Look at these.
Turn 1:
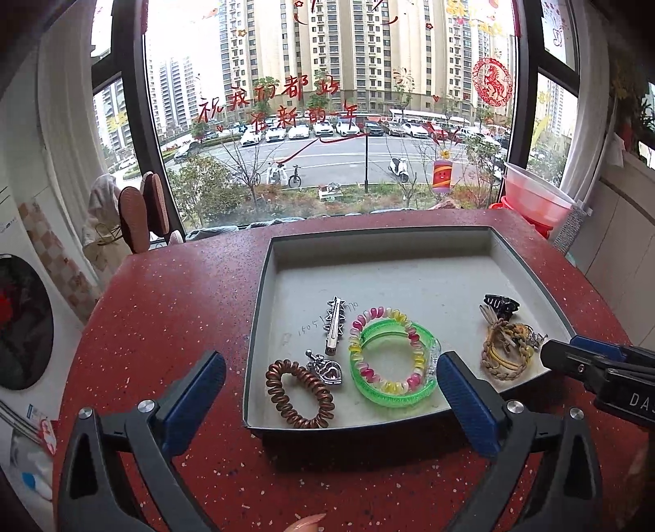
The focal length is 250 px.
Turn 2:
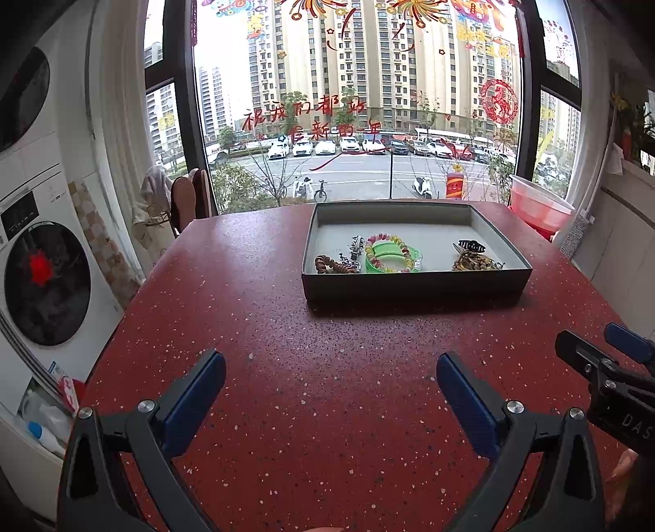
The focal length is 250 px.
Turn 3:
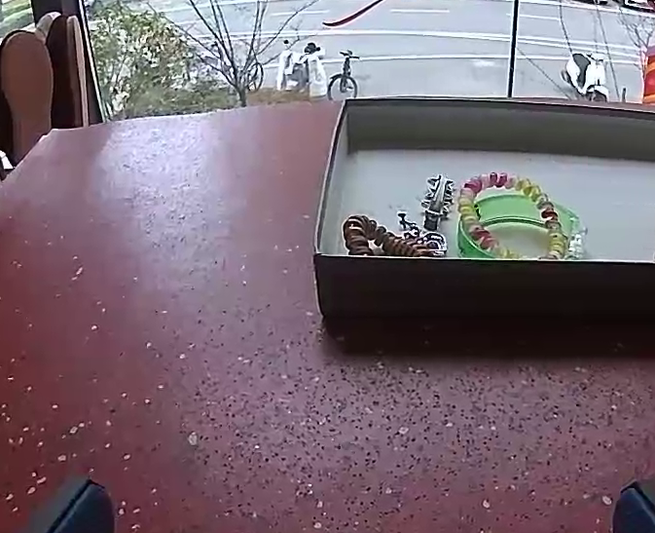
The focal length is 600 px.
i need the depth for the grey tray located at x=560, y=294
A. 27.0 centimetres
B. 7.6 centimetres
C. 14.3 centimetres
A
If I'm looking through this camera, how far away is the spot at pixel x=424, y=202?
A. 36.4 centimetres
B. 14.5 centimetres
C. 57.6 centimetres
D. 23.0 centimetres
A
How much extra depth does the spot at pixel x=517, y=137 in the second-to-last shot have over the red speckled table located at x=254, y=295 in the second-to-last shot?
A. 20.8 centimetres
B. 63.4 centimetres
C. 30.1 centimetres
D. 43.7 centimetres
B
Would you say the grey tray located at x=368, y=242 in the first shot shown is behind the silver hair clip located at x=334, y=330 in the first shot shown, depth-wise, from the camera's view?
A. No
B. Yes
B
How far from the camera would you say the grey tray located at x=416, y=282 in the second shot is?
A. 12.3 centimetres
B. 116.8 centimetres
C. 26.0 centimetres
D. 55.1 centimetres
C
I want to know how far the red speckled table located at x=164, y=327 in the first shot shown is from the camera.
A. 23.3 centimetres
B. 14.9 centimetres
A
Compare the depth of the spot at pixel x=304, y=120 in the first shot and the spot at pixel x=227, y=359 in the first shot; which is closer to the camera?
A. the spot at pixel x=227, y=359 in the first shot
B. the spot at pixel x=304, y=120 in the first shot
A
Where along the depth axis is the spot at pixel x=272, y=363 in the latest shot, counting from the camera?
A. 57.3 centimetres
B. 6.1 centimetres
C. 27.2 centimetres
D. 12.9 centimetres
C
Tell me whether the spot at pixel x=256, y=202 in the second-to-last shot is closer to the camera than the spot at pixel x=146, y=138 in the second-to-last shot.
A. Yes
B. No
B
